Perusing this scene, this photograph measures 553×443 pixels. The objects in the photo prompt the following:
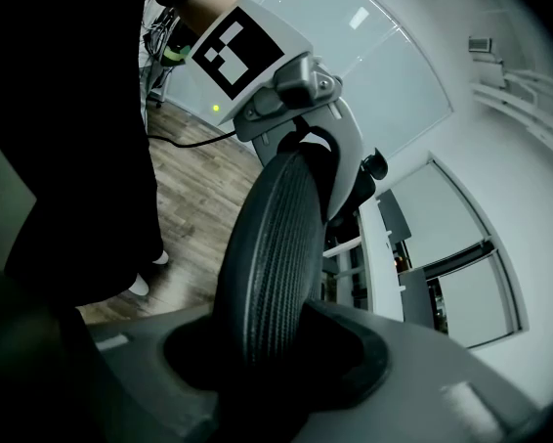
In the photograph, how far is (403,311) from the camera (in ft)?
2.95

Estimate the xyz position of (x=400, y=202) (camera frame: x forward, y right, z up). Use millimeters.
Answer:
(1596, 1630, 252)

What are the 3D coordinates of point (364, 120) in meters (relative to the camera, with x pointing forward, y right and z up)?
(1.364, 1.021, 1.177)

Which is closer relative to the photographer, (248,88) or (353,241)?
(248,88)

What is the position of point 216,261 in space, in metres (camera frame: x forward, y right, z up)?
(1.119, -0.486, -0.322)

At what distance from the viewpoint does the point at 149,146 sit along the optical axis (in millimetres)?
1130

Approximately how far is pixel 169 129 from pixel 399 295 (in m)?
2.88

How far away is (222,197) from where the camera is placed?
4.457ft

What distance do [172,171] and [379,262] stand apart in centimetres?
193.8

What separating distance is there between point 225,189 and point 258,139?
4.606 feet

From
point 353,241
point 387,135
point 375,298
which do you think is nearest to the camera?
point 375,298

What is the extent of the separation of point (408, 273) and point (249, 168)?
203.2 cm

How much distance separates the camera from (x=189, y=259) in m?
1.02

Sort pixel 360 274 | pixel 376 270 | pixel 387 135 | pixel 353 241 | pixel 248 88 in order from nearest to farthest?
1. pixel 248 88
2. pixel 376 270
3. pixel 353 241
4. pixel 387 135
5. pixel 360 274

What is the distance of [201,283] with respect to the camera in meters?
1.00

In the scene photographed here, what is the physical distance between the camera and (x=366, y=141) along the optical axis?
5.015 ft

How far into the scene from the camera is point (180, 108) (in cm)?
153.5

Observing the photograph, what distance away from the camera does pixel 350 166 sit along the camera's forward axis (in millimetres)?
109

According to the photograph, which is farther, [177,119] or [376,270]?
[177,119]

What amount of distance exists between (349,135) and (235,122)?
0.337ft

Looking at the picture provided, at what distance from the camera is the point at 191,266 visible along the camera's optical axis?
101.2 cm

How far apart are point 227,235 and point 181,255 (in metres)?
0.41

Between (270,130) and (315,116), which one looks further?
(270,130)
